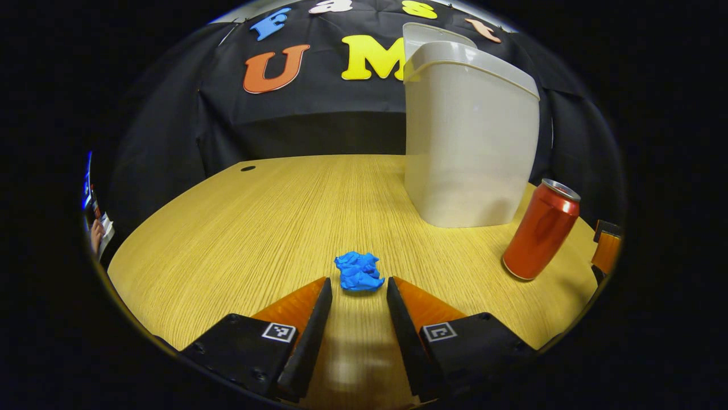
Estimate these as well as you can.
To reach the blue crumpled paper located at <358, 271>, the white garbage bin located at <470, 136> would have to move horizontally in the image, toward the left.
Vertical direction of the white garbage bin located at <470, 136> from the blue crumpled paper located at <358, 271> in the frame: up
